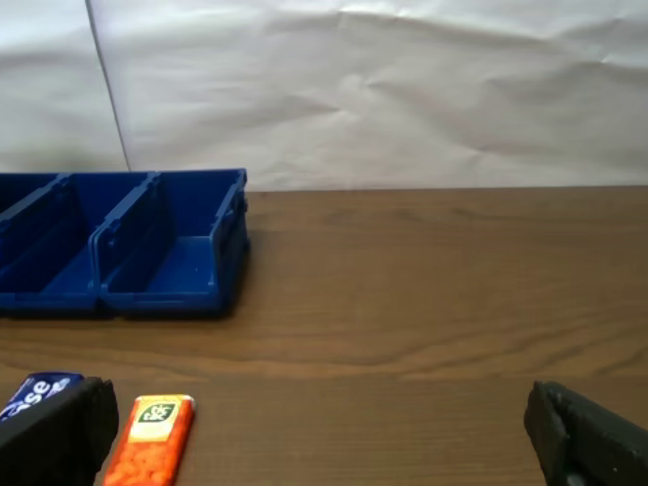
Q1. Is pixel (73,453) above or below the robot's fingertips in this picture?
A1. Below.

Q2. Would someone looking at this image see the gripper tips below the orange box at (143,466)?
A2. No.

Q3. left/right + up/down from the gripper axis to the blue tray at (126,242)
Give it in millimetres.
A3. Left: 179 mm, down: 104 mm.

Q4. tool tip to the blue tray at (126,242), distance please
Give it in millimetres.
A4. 335 mm.

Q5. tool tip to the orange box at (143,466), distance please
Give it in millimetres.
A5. 201 mm.

